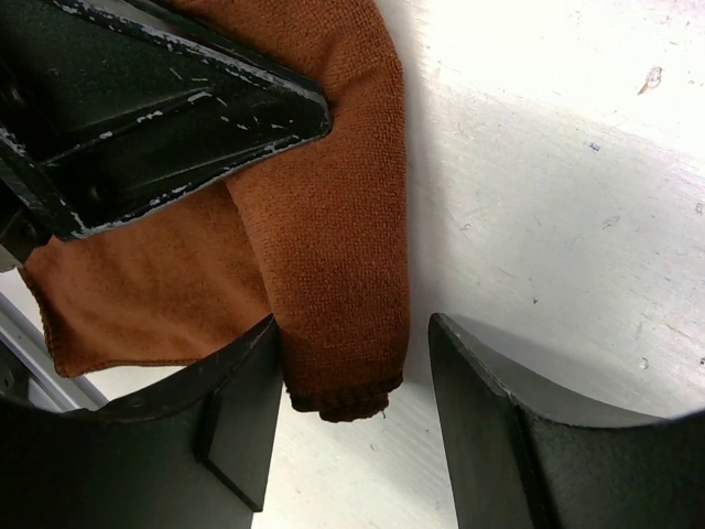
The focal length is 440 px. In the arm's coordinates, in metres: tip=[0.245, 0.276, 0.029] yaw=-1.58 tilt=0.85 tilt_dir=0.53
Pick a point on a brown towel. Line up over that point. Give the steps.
Brown towel: at (297, 237)
Going straight down, the gripper lands at: (357, 323)
Offset right in the image ≈ -0.009 m
Offset up in the image ≈ 0.031 m
Image right, in the arm's axes = (cos(yaw), sin(yaw)) = (cos(-1.58), sin(-1.58)) = (-0.009, -1.000)
Image up, in the arm's axes = (-sin(yaw), cos(yaw)) = (1.000, -0.009)
Move = offset right * image right + offset up * image up = -0.009 * (-0.009, -1.000) + 0.031 * (1.000, -0.009) = (0.031, 0.009) m
Target = tip + move = (0.245, 0.276) + (0.031, 0.009) = (0.276, 0.285) m
Length of the move = sqrt(0.031^2 + 0.009^2) = 0.032 m
Lined up to begin with (within 0.02 m)? 0.032 >= 0.02, so no
